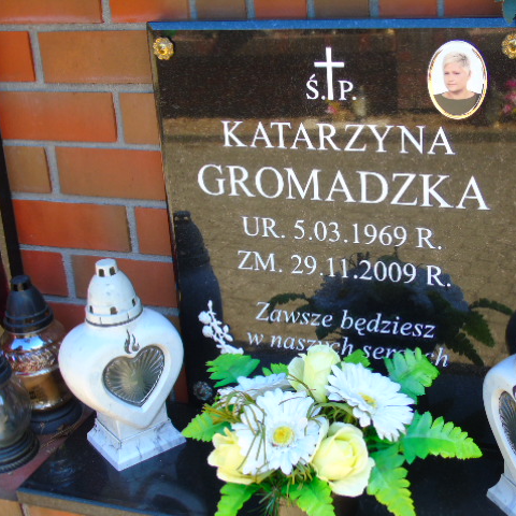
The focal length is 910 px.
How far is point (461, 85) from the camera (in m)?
0.988
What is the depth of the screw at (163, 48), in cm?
110.1
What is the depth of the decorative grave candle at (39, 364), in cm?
128.6
